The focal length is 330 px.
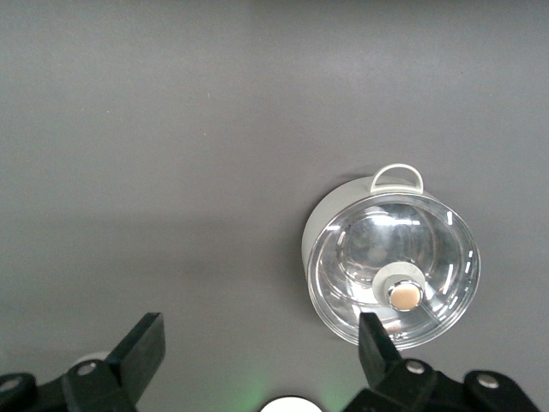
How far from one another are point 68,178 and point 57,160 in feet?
0.117

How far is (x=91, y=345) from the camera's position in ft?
2.177

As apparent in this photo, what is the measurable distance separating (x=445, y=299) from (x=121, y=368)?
483mm

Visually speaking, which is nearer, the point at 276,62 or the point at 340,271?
the point at 276,62

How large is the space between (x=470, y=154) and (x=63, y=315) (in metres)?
0.808

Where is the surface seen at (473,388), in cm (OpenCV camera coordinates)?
(5.6, 5.2, 9.4)

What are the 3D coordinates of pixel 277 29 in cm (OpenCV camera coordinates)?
(0.1, -27.5, 51.0)

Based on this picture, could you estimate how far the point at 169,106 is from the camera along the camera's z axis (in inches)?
21.42

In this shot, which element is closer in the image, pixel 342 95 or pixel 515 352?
pixel 342 95

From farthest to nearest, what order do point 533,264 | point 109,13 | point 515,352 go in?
point 515,352
point 533,264
point 109,13

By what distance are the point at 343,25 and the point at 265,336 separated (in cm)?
56.3

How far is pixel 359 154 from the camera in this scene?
21.79 inches

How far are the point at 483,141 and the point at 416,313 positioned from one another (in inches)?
11.99

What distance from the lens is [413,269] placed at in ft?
1.391

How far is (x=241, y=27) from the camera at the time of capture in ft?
1.675

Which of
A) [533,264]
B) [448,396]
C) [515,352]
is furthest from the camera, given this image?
[515,352]

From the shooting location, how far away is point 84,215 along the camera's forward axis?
0.596 m

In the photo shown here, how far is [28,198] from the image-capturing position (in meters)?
0.591

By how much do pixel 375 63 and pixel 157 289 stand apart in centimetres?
55.0

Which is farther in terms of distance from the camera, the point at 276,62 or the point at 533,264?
the point at 533,264

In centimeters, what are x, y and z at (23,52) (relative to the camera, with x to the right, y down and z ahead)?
(-40.8, -24.9, 53.0)

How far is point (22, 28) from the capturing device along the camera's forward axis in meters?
0.521

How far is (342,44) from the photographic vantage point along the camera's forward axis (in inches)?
20.16
